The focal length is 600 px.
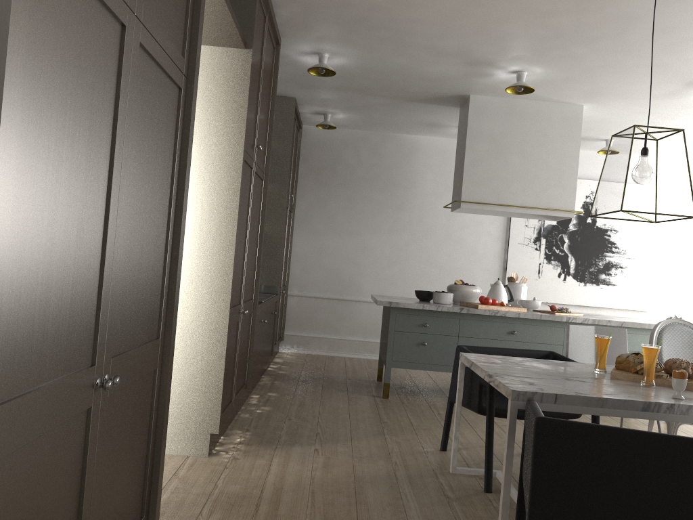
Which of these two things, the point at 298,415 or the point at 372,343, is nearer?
the point at 298,415

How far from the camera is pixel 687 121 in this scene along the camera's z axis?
494 cm

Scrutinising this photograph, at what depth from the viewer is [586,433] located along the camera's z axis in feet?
5.28

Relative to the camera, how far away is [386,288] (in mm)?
6288

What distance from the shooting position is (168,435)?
282 centimetres

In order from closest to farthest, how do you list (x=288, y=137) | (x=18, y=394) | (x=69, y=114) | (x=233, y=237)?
(x=18, y=394) → (x=69, y=114) → (x=233, y=237) → (x=288, y=137)

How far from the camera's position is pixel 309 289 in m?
6.27

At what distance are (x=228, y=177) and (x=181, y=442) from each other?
127 cm

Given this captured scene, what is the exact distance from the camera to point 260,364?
4.44 m

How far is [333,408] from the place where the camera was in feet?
13.1

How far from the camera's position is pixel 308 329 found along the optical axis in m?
6.27

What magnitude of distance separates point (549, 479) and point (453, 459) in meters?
1.35

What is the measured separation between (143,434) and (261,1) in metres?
2.30

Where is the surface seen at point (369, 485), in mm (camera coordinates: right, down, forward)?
(100, 993, 2640)

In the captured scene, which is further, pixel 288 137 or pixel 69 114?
pixel 288 137

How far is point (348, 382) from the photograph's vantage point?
4.92 meters

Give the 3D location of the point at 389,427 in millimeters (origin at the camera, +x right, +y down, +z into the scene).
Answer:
(260, 1013, 3631)

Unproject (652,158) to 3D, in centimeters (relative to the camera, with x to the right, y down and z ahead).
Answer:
(323, -107, 633)

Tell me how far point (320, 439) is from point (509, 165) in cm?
265

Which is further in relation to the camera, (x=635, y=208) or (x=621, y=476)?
(x=635, y=208)

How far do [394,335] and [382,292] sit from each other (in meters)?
1.88

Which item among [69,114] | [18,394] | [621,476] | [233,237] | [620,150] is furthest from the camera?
[233,237]

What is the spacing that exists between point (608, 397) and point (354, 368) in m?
3.64
